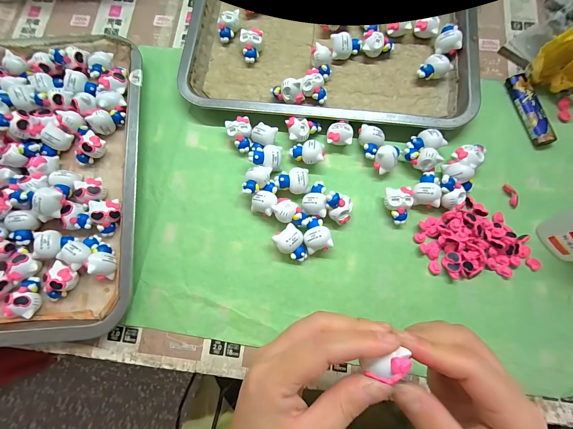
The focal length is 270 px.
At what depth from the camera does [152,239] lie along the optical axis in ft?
0.885

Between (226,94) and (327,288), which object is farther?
(226,94)

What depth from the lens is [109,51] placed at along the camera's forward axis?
30.0 cm

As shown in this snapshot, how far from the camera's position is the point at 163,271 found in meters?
0.260

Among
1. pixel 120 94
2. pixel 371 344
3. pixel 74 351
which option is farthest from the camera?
pixel 120 94

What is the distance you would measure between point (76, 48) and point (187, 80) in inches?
4.79

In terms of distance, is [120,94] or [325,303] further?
[120,94]

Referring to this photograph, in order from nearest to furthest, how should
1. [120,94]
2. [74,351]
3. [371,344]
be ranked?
[371,344], [74,351], [120,94]

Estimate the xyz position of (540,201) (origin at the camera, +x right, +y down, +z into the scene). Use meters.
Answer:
(0.250, -0.013, 0.270)

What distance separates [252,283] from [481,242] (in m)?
0.217

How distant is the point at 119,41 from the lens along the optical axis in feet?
0.974

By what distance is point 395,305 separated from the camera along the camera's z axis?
0.822ft

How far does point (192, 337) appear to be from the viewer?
25.0cm

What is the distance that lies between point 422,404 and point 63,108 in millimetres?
392

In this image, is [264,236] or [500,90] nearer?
[264,236]

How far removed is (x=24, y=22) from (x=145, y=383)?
41.03 inches

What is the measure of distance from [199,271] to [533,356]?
30.6 cm

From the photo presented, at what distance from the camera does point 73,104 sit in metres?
0.281

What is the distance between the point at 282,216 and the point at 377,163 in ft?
0.352

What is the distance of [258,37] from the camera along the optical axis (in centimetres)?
29.9

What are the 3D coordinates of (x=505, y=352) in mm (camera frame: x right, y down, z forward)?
(192, 121, 241)

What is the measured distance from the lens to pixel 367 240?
26.3 cm

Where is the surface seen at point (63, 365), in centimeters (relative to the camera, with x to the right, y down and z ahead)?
(-77.6, 52.9, 95.7)
